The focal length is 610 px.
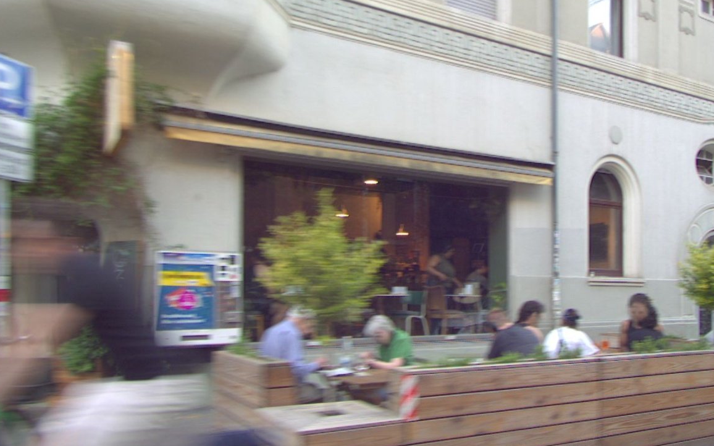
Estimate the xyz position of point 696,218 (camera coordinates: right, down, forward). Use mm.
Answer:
(6837, -108, 11835)

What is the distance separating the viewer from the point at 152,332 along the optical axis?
2.24 meters

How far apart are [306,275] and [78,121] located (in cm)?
391

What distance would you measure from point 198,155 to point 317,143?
4.71 ft

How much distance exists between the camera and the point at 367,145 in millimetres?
8182

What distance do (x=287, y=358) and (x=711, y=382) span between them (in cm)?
390

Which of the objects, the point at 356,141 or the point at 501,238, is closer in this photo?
the point at 356,141

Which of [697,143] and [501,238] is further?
[697,143]

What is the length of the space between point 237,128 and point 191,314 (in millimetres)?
5291

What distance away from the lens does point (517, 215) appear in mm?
9649

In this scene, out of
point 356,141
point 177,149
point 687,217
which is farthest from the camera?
point 687,217

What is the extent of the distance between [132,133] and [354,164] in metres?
2.96

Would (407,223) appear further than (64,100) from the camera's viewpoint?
Yes

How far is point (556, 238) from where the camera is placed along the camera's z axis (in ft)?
32.9

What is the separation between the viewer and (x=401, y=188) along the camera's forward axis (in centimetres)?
1436

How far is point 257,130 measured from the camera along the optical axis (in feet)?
24.6

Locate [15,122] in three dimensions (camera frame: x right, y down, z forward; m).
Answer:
(-2.68, -0.74, 5.11)

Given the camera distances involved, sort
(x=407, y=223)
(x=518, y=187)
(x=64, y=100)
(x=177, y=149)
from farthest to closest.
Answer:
(x=407, y=223) → (x=518, y=187) → (x=177, y=149) → (x=64, y=100)

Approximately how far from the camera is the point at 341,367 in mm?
4995

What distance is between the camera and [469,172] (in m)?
9.27

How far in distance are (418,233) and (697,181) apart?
5.81 meters

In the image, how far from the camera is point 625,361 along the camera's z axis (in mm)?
4696

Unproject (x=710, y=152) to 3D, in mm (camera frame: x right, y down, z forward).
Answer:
(7672, -1488, 12851)
